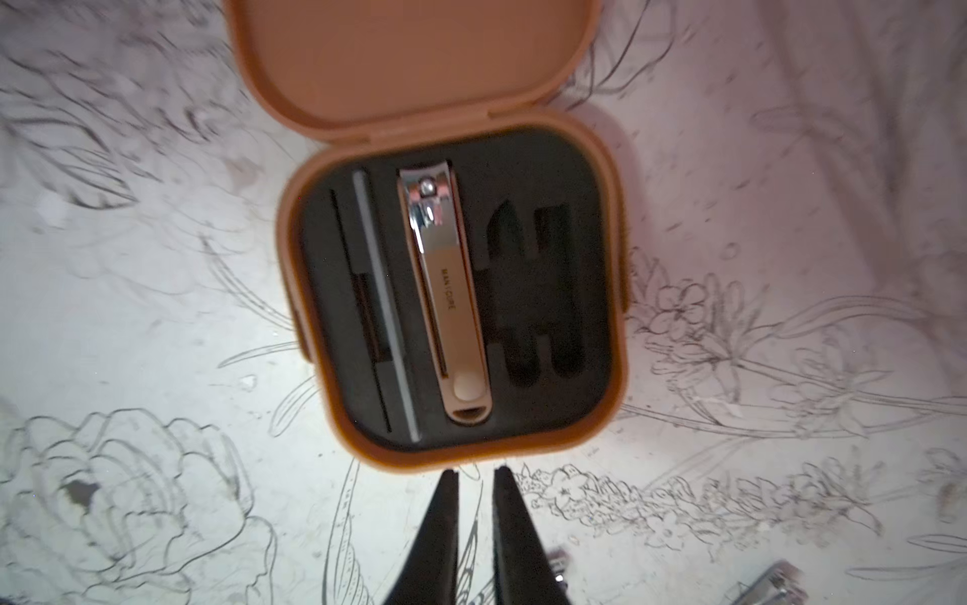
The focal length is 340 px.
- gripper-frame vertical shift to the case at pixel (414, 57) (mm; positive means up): 103
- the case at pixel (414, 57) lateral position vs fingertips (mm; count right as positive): -21
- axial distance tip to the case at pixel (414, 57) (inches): 2.7
